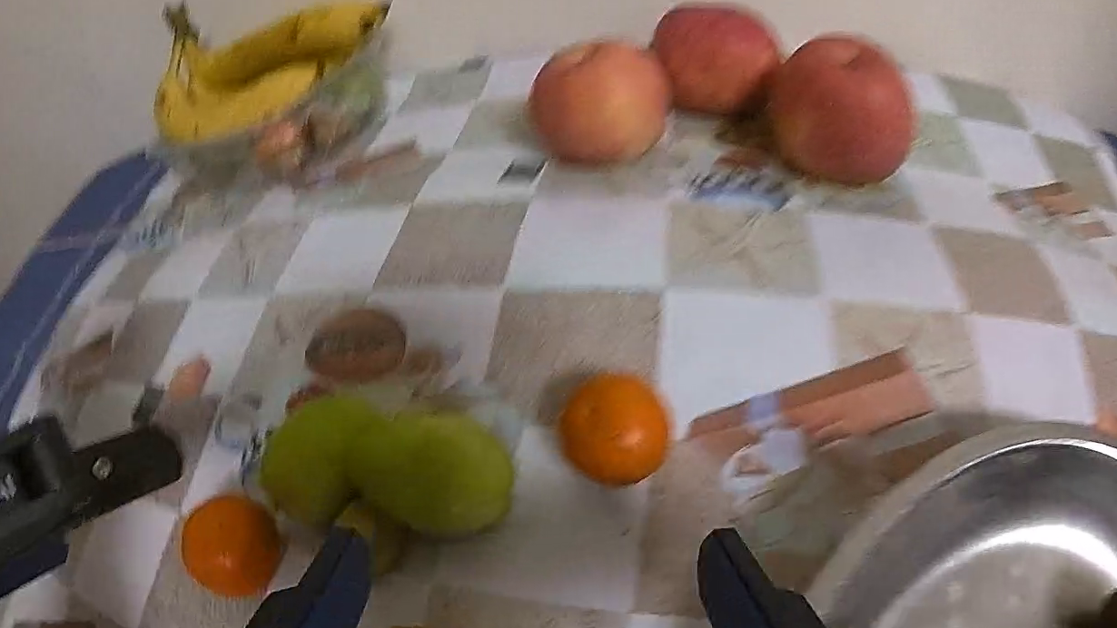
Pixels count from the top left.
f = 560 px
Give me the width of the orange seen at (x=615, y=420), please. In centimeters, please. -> Around 3.4 cm, I'd say.
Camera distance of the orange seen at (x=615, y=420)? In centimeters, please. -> It's roughly 16.5 cm from the lens.
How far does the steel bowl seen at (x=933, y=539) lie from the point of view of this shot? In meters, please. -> The steel bowl seen at (x=933, y=539) sits about 0.135 m away.
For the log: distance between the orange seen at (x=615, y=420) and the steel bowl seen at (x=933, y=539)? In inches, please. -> Approximately 4.3 in.
